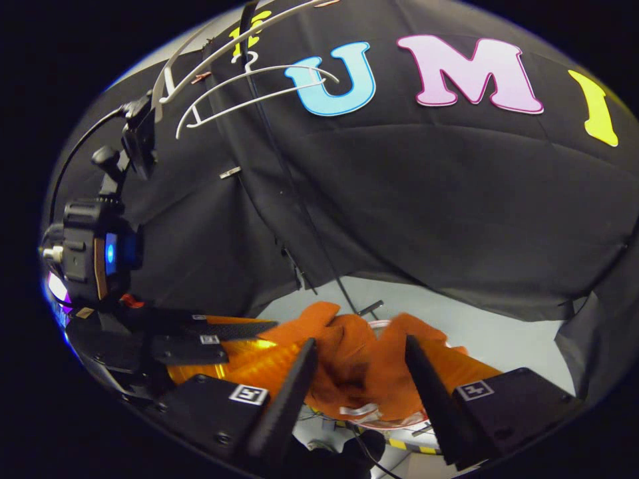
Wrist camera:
<question>Pick the nearer of pixel (480, 311) and pixel (347, 110).</question>
<answer>pixel (347, 110)</answer>
<question>Pick the nearer of pixel (534, 299) and pixel (459, 341).</question>
<answer>pixel (534, 299)</answer>
<question>Pick the nearer of pixel (281, 205) and pixel (510, 148).</question>
<answer>pixel (510, 148)</answer>
<question>In this picture, how far from the camera is pixel (194, 266) in centimeters?</question>
<answer>91.4 centimeters</answer>
<question>What's the 3D distance pixel (347, 110) to pixel (194, 266) in centimeters?</question>
<answer>98.1 centimeters</answer>
